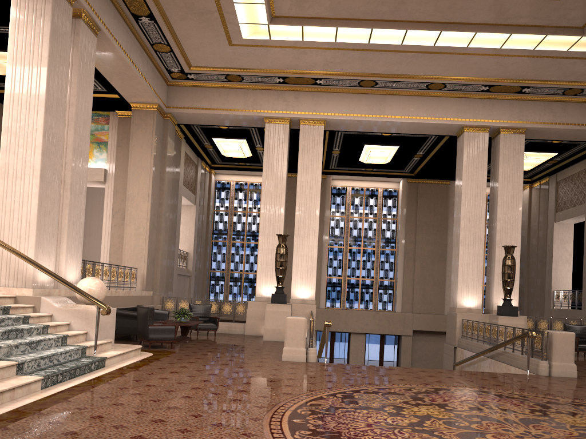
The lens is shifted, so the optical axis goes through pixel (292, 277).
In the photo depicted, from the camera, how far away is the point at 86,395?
554cm

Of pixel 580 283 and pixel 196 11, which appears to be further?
pixel 580 283

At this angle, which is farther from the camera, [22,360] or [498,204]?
[498,204]

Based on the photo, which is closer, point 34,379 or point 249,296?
point 34,379

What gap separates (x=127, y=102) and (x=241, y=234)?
8.83 meters

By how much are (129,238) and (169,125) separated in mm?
3604

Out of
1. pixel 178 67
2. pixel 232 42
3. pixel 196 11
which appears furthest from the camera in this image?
pixel 178 67

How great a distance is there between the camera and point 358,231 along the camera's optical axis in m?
21.9

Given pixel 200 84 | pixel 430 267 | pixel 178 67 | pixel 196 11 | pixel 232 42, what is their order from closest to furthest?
pixel 196 11
pixel 232 42
pixel 178 67
pixel 200 84
pixel 430 267

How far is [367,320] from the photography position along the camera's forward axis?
20.8 metres

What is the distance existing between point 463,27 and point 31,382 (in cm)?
1107

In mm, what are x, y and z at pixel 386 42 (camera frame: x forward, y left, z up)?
(11936, -2215, 5577)

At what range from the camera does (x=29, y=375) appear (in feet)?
18.8

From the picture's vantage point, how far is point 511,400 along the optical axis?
6.57 meters

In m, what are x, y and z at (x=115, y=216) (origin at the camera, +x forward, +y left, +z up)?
(14.80, 5.20, 1.77)

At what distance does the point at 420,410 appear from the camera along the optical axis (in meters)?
5.70

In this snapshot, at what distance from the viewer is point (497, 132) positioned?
48.5 ft

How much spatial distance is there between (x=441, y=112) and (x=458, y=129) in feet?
2.78

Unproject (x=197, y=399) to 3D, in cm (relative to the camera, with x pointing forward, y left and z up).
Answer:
(564, 107, -137)

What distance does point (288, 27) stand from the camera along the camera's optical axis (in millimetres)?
11503

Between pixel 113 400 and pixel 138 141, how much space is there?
10465 mm

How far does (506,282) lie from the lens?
42.8 feet

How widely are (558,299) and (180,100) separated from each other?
49.1 feet
